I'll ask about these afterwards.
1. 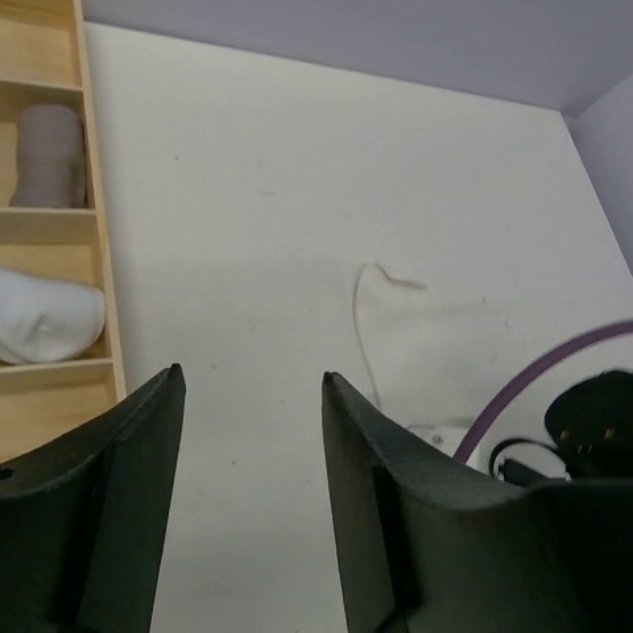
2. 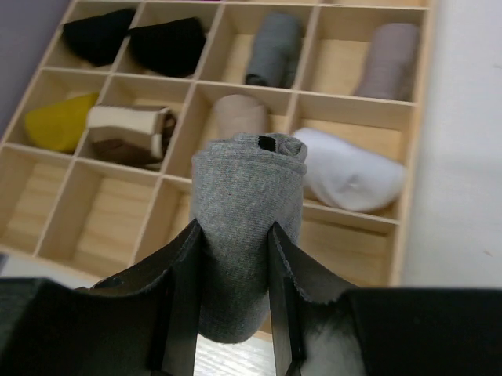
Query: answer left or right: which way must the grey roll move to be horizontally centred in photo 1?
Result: right
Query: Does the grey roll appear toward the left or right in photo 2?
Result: right
